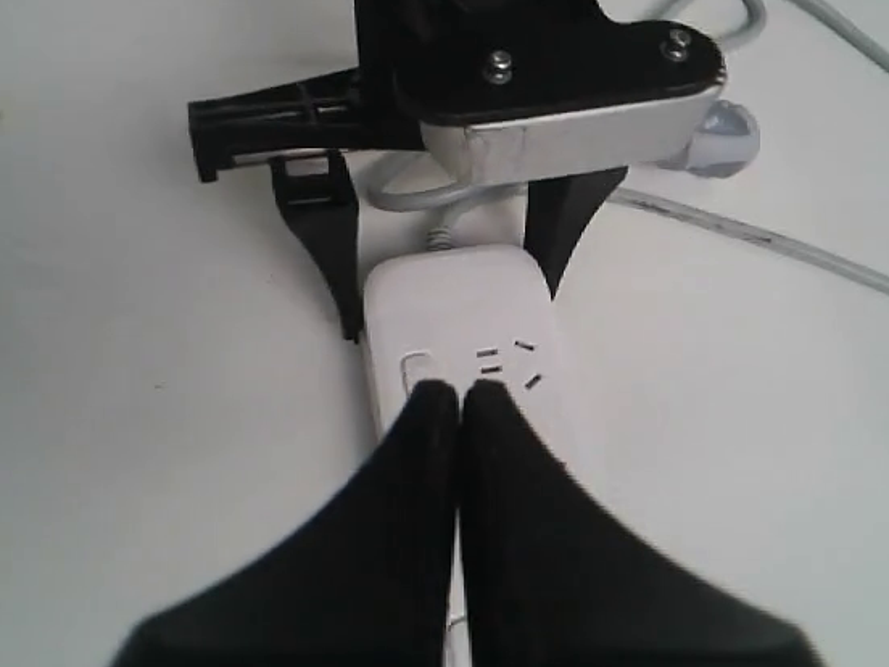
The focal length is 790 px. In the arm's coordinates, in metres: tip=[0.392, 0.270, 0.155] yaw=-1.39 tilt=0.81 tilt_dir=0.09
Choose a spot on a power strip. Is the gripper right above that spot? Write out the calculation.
Power strip: pixel (475, 306)
Where the gripper would land: (392, 572)
Error right in the picture: about 0.027 m
Error up in the picture: about 0.093 m
Picture right, in the arm's axes = (cos(yaw), sin(yaw)) = (cos(-1.39), sin(-1.39)) = (0.180, -0.984)
Picture up, in the arm's axes = (-sin(yaw), cos(yaw)) = (0.984, 0.180)
Move = error right * picture right + error up * picture up = 0.027 * (0.180, -0.984) + 0.093 * (0.984, 0.180) = (0.096, -0.010) m
Goal = tip + move = (0.392, 0.270) + (0.096, -0.010) = (0.488, 0.260) m
Length of the move = sqrt(0.096^2 + (-0.010)^2) = 0.097 m
Lined up (within 0.02 m)? 0.097 >= 0.02, so no
